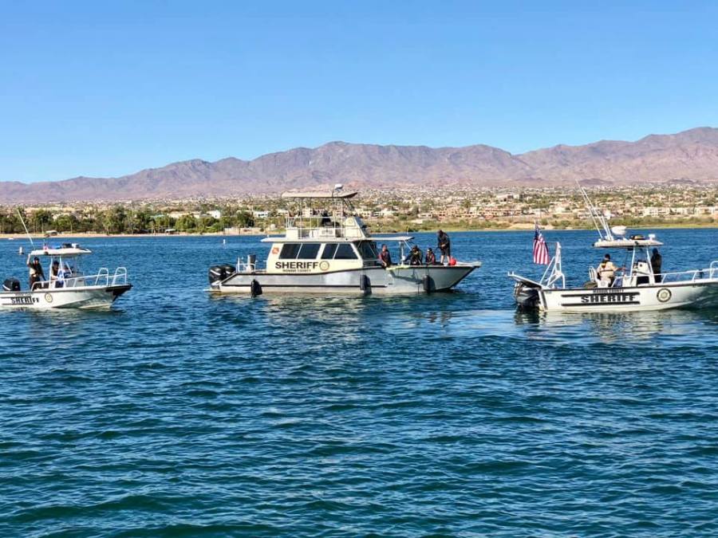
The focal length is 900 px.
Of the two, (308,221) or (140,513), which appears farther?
(308,221)

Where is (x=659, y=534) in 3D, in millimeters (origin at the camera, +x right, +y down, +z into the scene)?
(4324, 3825, 12906)

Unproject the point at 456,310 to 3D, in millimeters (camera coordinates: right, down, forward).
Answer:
(4255, 1806, 39031)

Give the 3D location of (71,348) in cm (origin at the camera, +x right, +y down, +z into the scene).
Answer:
(-959, 266, 2991)

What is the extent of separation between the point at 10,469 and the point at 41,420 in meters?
3.58

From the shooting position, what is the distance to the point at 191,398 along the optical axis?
21828mm

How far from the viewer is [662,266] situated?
66.8 meters

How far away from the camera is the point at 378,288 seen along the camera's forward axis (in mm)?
44562

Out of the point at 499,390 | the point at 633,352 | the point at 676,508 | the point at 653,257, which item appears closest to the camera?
the point at 676,508

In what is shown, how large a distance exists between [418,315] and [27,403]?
751 inches

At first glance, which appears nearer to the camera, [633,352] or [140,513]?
[140,513]

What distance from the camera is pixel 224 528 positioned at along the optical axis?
13.4 metres

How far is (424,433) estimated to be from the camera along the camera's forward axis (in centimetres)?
1812

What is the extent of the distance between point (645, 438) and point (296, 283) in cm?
2960

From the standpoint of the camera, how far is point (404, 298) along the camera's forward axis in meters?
43.2

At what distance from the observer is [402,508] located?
1401cm

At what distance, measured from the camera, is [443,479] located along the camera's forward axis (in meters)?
15.3

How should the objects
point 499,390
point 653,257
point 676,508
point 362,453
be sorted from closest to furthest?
point 676,508
point 362,453
point 499,390
point 653,257

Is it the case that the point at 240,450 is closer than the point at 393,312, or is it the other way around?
the point at 240,450

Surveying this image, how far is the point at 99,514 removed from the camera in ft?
46.0

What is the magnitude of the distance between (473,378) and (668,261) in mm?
53226

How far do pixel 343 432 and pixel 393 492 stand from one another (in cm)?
373

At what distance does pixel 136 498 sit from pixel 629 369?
1473cm
